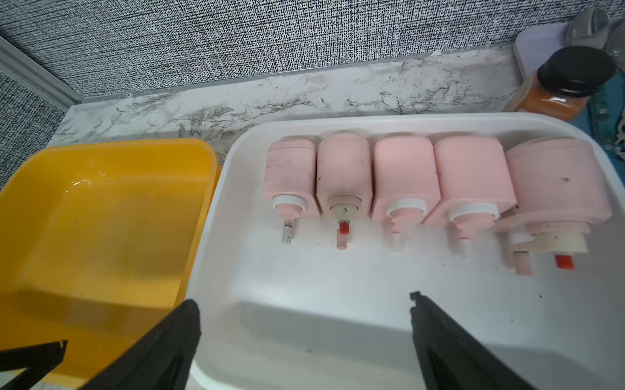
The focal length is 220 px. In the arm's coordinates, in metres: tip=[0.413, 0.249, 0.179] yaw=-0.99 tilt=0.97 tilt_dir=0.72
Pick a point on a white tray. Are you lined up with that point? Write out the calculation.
White tray: at (338, 287)
Spot straight below the gripper: (335, 314)
Gap right in the picture ≈ 0.004 m
Gap up in the picture ≈ 0.025 m
Picture right, in the arm's axes = (cos(yaw), sin(yaw)) = (cos(-0.99), sin(-0.99)) = (0.549, -0.836)
Picture up, in the arm's axes = (-sin(yaw), cos(yaw)) = (0.836, 0.549)
Move = gap right · picture right + gap up · picture up = 0.004 · (0.549, -0.836) + 0.025 · (0.836, 0.549) = (0.023, 0.010) m
New position = tip + move = (0.413, 0.249) + (0.023, 0.010) = (0.436, 0.259) m
Length of the move = √(0.023² + 0.010²) = 0.025 m
Lined up (within 0.02 m)? 0.025 ≥ 0.02, so no
